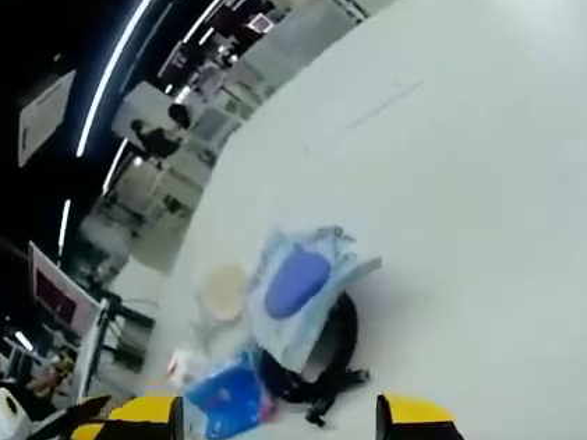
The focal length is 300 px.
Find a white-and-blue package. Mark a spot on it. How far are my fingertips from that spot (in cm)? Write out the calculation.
Where the fingertips would meet: at (297, 385), depth ≈ 12.8 cm
White-and-blue package: at (304, 270), depth ≈ 27.5 cm
Forward = object depth − fingertip depth = 27.5 − 12.8 = 14.7 cm
Right of the fingertips ≈ 1.8 cm
Down from the fingertips ≈ -5.1 cm
Total distance = √(forward² + right² + down²) = √(14.7² + 1.8² + (-5.1)²) = 15.7 cm
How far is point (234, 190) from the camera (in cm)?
70.4
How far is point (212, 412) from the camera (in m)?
0.323
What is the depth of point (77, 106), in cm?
329.6
